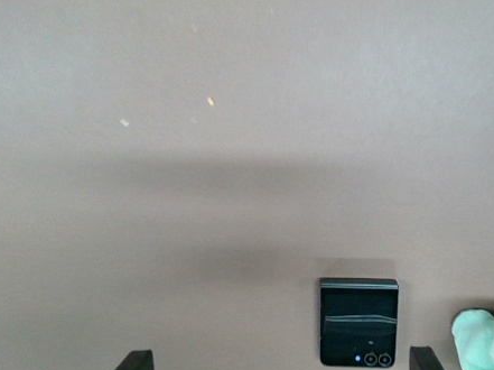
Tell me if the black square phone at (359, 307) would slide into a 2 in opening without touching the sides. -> no
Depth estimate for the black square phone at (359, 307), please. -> The z-distance from the camera to the black square phone at (359, 307) is 387 mm.
